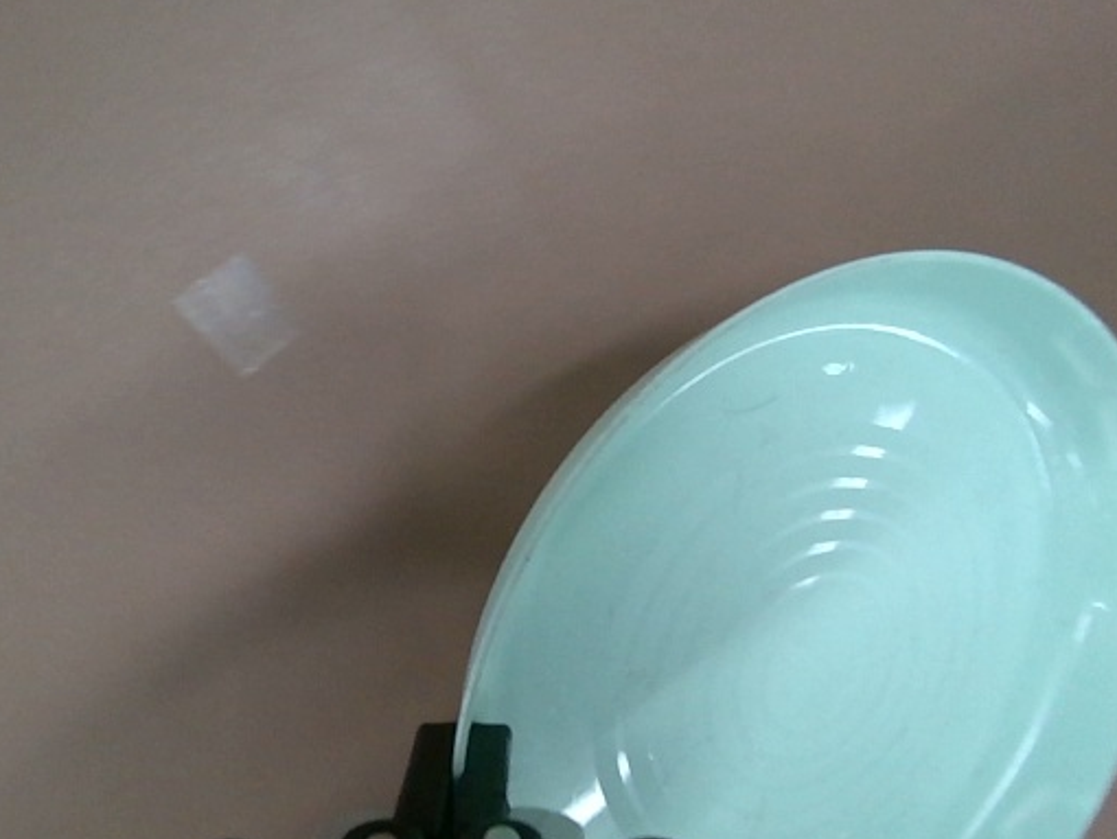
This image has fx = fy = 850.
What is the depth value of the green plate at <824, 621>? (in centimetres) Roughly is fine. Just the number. 19
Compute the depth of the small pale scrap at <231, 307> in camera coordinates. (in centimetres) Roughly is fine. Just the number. 25
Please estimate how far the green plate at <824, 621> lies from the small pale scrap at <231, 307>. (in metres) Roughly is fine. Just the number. 0.18
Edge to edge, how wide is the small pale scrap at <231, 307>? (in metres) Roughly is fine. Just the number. 0.03
